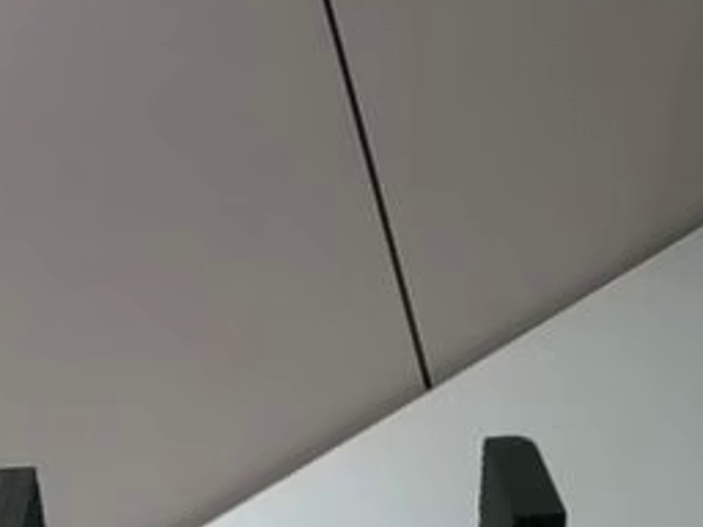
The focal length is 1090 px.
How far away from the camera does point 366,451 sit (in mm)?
591

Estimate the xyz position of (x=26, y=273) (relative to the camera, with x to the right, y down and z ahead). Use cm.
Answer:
(-14.8, 0.5, 48.3)

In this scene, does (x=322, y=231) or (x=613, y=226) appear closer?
(x=322, y=231)

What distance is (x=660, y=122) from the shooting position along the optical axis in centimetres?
68.4

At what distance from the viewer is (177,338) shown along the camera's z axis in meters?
0.54

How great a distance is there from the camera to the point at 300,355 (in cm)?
58.0

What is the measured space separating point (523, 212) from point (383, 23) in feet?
0.50

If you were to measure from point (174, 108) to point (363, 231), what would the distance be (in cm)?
13.2

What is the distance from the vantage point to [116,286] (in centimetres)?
51.1

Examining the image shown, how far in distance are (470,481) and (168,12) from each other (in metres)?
0.27

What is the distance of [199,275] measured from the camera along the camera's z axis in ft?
1.75

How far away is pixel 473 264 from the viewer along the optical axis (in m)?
0.63

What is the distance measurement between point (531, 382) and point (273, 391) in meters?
0.14

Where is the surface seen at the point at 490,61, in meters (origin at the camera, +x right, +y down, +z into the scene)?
(0.075, -0.111, 0.600)

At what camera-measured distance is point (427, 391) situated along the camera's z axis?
0.63 metres

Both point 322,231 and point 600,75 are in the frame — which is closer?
point 322,231

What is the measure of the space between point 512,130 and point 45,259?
276mm

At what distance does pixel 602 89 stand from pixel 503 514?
1.666 feet

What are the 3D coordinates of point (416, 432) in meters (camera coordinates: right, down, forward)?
(0.032, 0.087, 0.596)

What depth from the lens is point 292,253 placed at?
0.56m
